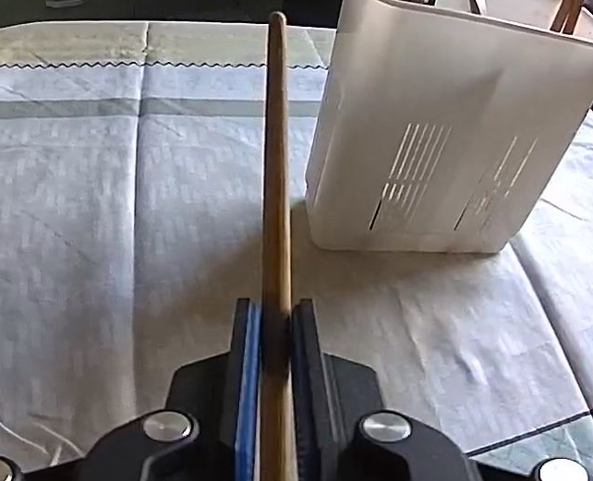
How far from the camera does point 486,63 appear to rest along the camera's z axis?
24.1 centimetres

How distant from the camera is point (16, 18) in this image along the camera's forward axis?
151.6 centimetres

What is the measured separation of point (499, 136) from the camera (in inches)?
10.88

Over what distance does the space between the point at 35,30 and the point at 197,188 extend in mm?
251

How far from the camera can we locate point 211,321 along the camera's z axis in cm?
28.2

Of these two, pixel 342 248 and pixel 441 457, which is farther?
pixel 342 248

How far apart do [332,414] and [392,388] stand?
0.654ft

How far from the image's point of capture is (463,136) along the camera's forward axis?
27.4 cm

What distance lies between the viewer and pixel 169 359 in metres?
0.26

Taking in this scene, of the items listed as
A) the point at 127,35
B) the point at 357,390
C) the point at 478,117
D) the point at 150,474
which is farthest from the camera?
the point at 127,35

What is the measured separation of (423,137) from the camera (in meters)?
0.27

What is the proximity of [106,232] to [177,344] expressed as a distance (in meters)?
0.08

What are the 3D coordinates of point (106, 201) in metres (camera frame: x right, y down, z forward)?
(-0.113, -0.022, 0.325)

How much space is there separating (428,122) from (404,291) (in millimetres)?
102

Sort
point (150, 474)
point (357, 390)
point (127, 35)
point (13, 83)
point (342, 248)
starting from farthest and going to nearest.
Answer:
point (127, 35)
point (13, 83)
point (342, 248)
point (357, 390)
point (150, 474)

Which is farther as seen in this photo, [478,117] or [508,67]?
[478,117]

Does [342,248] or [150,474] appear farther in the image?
[342,248]

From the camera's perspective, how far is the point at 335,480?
2.94 inches

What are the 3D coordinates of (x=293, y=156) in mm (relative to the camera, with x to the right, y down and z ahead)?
(-2, -58, 389)

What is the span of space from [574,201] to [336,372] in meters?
0.38

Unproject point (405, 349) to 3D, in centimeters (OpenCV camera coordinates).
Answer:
(5.7, 5.8, 29.2)

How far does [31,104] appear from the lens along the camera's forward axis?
375 mm

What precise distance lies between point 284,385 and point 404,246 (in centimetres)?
23.4
